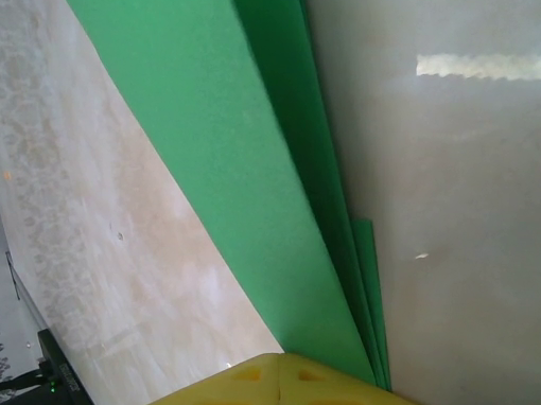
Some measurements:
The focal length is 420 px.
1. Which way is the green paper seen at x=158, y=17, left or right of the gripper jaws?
Left
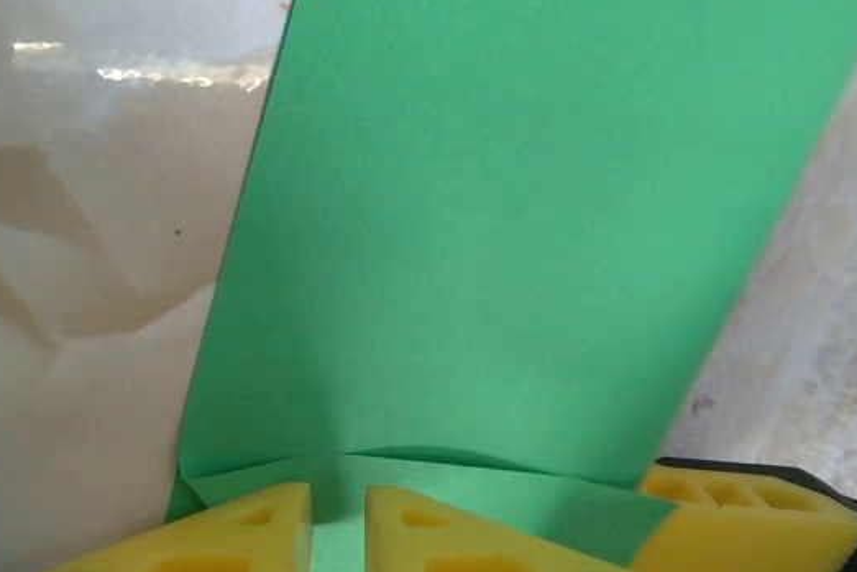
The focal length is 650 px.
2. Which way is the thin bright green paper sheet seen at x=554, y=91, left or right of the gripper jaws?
Right
